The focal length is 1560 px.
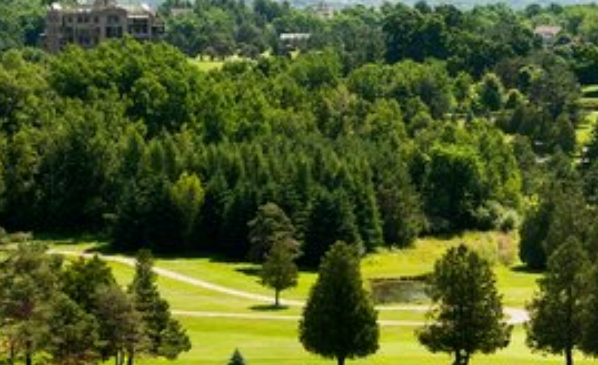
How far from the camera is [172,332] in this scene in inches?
2951

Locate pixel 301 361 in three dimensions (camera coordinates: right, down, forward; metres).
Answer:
(0.10, 9.01, 78.62)

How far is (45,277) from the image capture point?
237 feet

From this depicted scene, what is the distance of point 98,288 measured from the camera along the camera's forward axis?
7304 centimetres

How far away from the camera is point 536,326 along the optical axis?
73.8 metres

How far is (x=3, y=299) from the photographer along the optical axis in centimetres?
7153

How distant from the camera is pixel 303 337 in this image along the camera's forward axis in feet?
244

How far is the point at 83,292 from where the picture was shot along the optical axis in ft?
245

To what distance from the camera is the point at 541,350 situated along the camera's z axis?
75.0 m

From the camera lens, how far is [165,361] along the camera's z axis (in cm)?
7975
